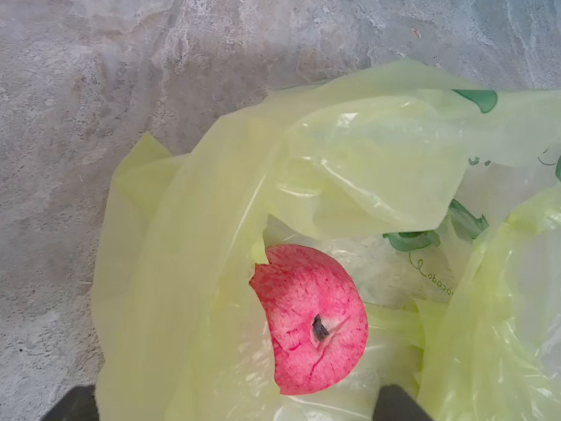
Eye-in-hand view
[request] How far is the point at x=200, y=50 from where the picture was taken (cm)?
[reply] 28.1
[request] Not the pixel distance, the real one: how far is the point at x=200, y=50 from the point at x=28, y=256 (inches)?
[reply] 6.7
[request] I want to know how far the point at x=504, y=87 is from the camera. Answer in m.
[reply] 0.392
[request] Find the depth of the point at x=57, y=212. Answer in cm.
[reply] 22.5
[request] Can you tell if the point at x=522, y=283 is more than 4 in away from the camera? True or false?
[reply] true
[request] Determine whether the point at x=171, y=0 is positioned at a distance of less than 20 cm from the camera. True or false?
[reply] false
